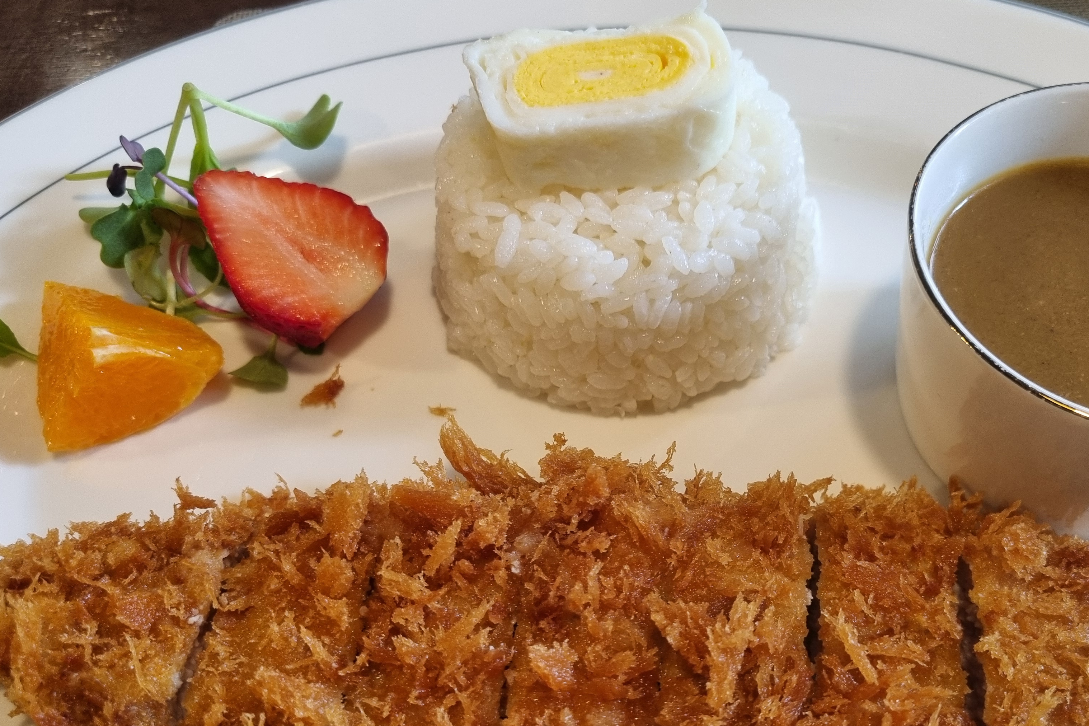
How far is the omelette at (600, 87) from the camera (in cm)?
21.3
